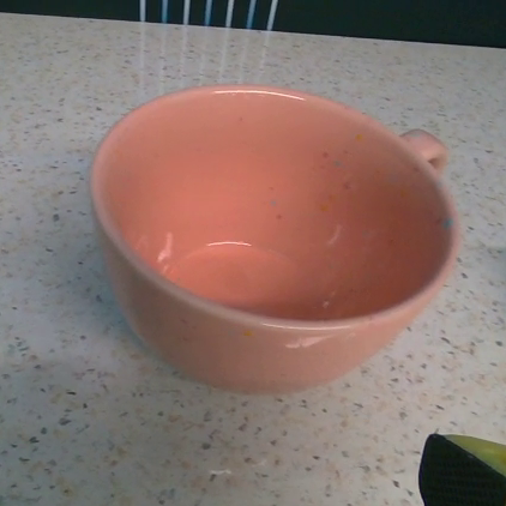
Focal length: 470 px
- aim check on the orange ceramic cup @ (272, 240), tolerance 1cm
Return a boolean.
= False
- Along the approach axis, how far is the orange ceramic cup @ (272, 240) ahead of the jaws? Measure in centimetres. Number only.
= 13.0
